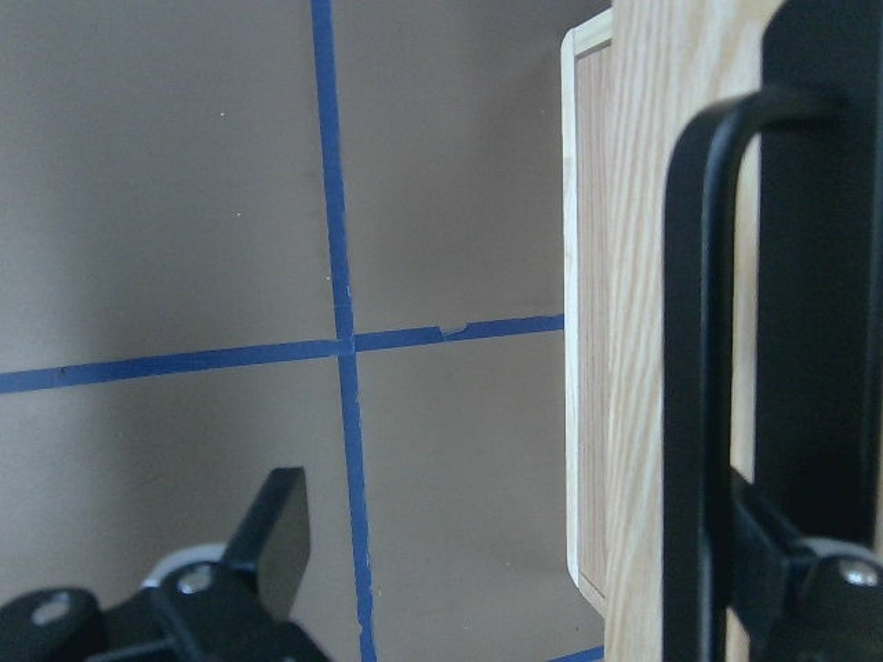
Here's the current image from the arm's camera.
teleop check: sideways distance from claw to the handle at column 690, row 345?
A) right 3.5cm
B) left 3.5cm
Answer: A)
